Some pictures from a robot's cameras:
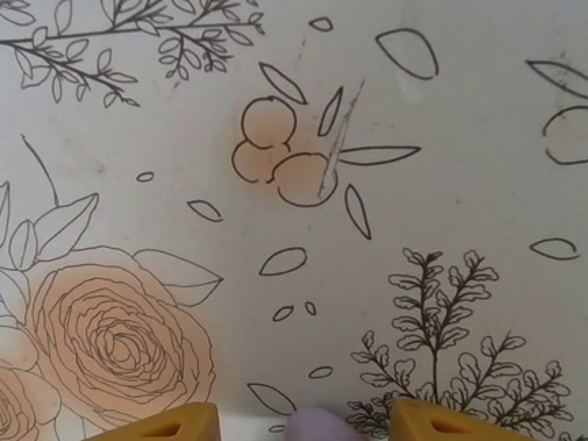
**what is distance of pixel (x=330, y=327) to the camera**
8.8cm

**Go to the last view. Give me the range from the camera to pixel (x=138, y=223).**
9.0cm

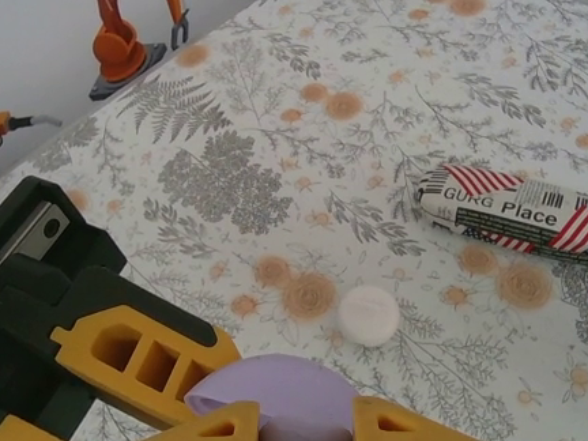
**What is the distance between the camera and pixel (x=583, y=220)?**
40.6cm

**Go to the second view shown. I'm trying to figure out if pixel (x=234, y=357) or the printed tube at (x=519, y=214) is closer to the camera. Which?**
pixel (x=234, y=357)

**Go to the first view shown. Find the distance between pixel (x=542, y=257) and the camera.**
7.5cm

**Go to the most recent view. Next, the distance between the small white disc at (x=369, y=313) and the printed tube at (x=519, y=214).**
14.1cm

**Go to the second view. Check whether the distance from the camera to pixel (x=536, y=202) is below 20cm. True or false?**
false

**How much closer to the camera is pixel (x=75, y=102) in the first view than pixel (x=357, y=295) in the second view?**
33.8cm

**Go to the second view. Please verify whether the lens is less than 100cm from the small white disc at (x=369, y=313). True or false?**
true

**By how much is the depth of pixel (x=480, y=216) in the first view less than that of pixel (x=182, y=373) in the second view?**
5.8cm

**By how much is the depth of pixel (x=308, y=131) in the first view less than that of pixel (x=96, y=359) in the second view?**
5.3cm

